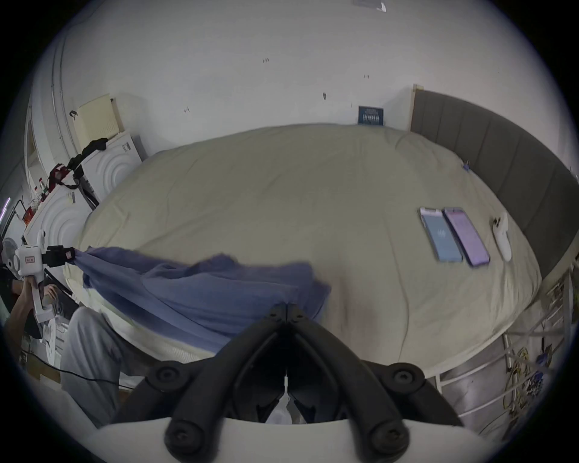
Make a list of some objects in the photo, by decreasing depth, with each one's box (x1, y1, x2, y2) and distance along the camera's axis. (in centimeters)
1. small blue object: [358, 106, 384, 126], 87.7 cm
2. beige cardboard sheet: [78, 125, 541, 376], 35.1 cm

